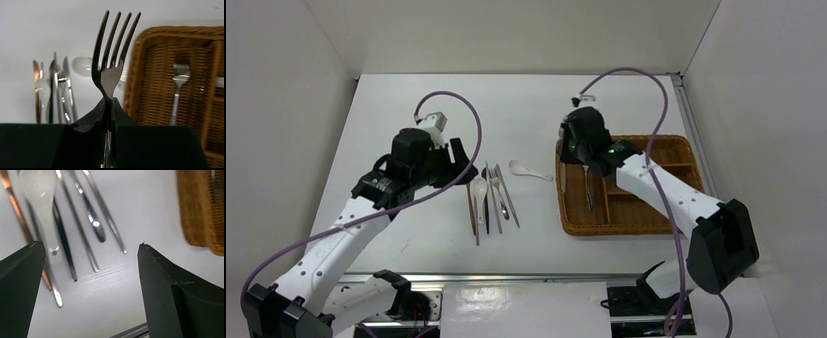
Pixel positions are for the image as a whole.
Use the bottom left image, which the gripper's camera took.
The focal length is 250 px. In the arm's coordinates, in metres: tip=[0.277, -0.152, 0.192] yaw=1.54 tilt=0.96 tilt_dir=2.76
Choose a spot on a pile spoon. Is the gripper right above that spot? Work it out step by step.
Pile spoon: at (37, 183)
Spot straight below the gripper: (31, 232)
Error right in the image ≈ 0.004 m
Error up in the image ≈ 0.060 m
Image right, in the arm's axes = (cos(yaw), sin(yaw)) = (cos(1.54), sin(1.54)) = (0.031, 1.000)
Image up, in the arm's axes = (-sin(yaw), cos(yaw)) = (-1.000, 0.031)
Move = error right * image right + error up * image up = 0.004 * (0.031, 1.000) + 0.060 * (-1.000, 0.031) = (-0.060, 0.006) m
Target = tip + move = (0.277, -0.152) + (-0.060, 0.006) = (0.217, -0.146) m
Length of the move = sqrt((-0.060)^2 + 0.006^2) = 0.060 m
Lined up (within 0.02 m)? 0.060 >= 0.02, so no
